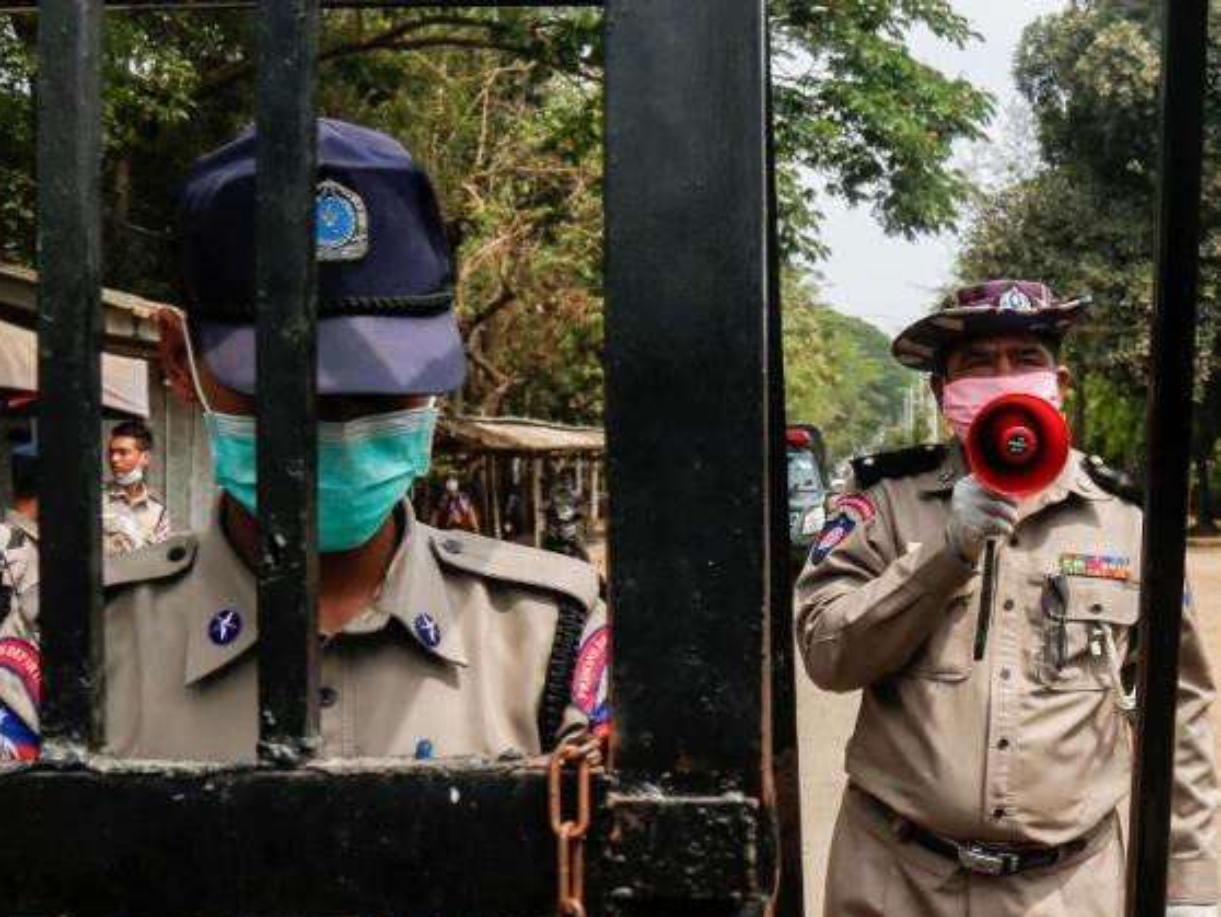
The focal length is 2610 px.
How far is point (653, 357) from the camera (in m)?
1.474
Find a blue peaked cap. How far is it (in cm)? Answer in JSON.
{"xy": [353, 265], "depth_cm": 186.1}
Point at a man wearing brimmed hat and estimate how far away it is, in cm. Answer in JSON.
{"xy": [379, 655], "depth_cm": 209.6}
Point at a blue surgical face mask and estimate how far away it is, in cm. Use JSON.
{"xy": [344, 465], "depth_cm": 190.6}
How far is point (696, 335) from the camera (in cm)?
147.1
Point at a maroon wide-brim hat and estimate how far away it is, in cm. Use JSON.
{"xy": [985, 318], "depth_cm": 338.0}
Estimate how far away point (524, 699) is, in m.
2.092
